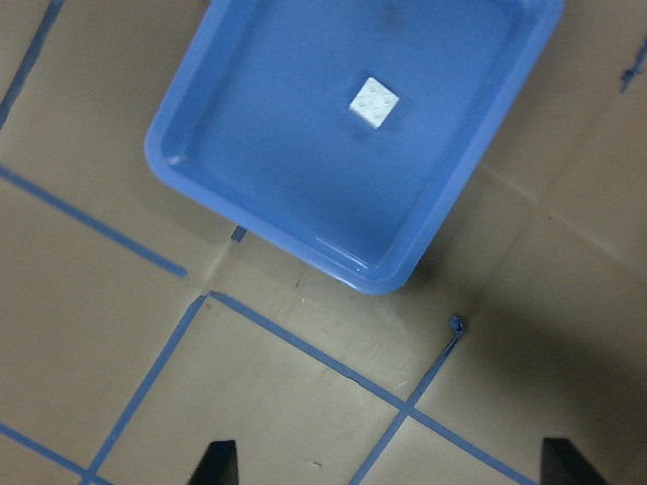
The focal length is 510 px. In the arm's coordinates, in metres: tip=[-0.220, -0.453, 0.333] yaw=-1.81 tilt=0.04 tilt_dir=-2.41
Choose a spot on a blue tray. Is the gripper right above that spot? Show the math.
Blue tray: pixel (256, 133)
Spot straight below the gripper: (357, 282)
Offset right in the image ≈ -0.091 m
Offset up in the image ≈ 0.137 m
Image right, in the arm's axes = (cos(yaw), sin(yaw)) = (cos(-1.81), sin(-1.81)) = (-0.237, -0.972)
Image up, in the arm's axes = (-sin(yaw), cos(yaw)) = (0.972, -0.237)
Move = offset right × image right + offset up × image up = -0.091 × (-0.237, -0.972) + 0.137 × (0.972, -0.237) = (0.155, 0.056) m
New position = tip + move = (-0.220, -0.453) + (0.155, 0.056) = (-0.065, -0.397) m
Distance to move = √(0.155² + 0.056²) = 0.165 m
Lined up (within 0.02 m)? 0.165 ≥ 0.02, so no
